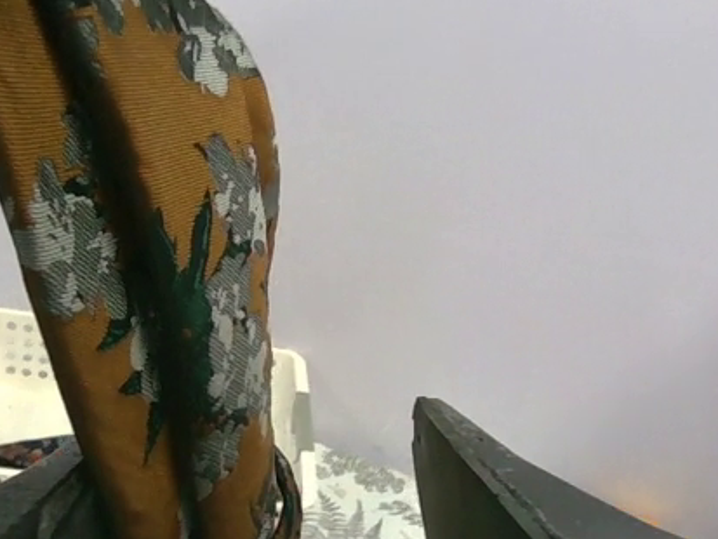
Prompt: Could you estimate how far point (564, 251) is from the camera (cm)? Return JSON.
Response: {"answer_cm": 60.7}

Prompt: Find which of point (193, 284) and point (499, 400) lies farther from the camera. Return JSON.
Response: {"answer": "point (499, 400)"}

Prompt: Camera distance of point (590, 169) (cm)? Return JSON.
Response: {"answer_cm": 58.0}

Prompt: For this image, determine the depth of point (167, 374). Answer in cm. Return JSON.
Response: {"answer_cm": 9.9}

Prompt: Can you estimate how far point (167, 374) is from point (644, 322) (cm)? Return JSON.
Response: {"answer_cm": 57.3}

